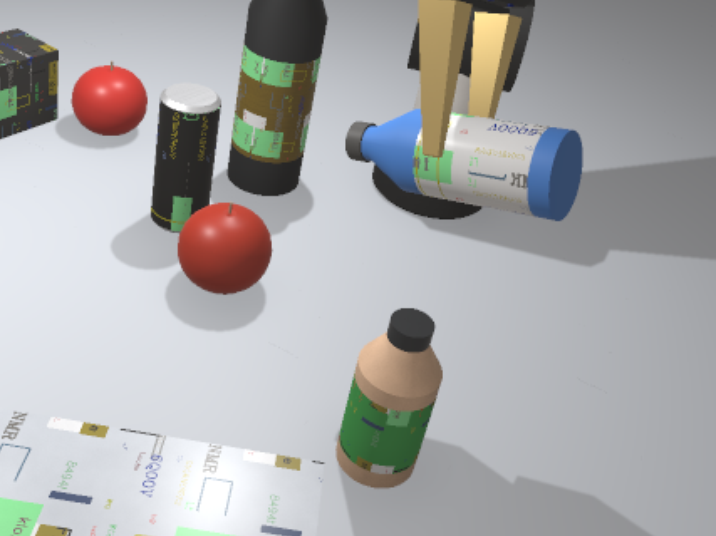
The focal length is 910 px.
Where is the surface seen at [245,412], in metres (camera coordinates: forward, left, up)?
(0.688, 0.083, -0.107)

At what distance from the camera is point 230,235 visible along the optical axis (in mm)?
747

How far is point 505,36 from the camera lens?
64.9 centimetres

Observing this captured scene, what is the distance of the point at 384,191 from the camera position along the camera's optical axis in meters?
0.964

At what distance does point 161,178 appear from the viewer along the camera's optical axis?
818 millimetres

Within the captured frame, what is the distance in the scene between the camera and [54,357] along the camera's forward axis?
0.696m

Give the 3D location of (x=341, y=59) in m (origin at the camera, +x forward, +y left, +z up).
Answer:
(1.250, 0.023, 0.292)

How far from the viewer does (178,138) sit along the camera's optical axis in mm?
788

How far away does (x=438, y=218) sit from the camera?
955 millimetres

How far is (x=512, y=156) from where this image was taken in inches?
23.35

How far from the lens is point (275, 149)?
90.0 cm
